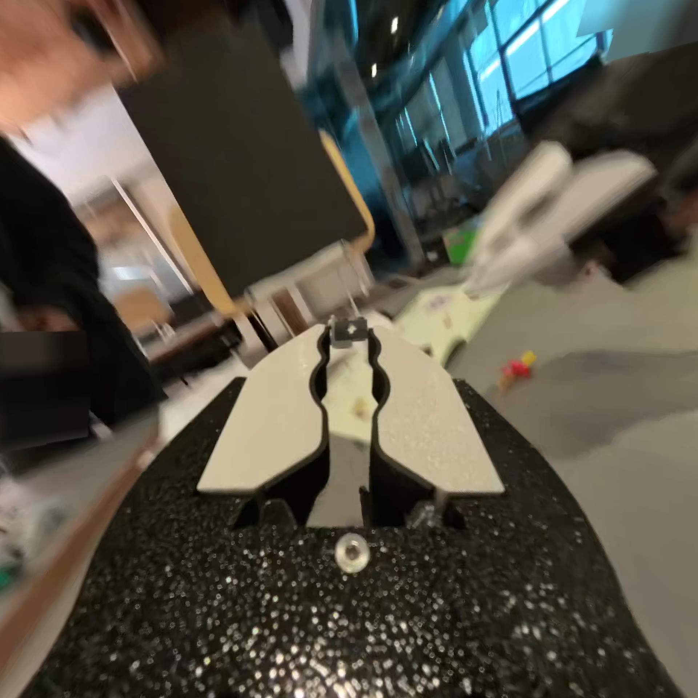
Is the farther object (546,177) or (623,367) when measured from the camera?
(623,367)

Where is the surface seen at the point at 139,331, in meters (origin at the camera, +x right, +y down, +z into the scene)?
(-1.301, -0.107, 1.818)

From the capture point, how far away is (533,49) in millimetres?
4189

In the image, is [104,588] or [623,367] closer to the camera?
[104,588]

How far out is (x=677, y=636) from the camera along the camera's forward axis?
0.117 m

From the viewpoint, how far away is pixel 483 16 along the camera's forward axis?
4.502 metres

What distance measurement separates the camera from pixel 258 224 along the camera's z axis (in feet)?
1.757

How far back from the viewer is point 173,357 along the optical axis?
1.789 metres

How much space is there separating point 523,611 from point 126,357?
1024mm

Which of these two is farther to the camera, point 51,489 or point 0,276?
point 0,276

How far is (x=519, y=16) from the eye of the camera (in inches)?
162.31

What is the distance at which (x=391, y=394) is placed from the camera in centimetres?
8.9

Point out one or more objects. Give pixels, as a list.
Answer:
- grey table (566,472)

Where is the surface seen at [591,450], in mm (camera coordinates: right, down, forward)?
(160, 67, 194)

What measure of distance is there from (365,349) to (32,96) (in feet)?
15.014

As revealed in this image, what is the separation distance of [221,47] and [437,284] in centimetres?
59.3

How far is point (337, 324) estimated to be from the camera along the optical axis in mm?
141

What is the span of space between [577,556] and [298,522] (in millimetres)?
233
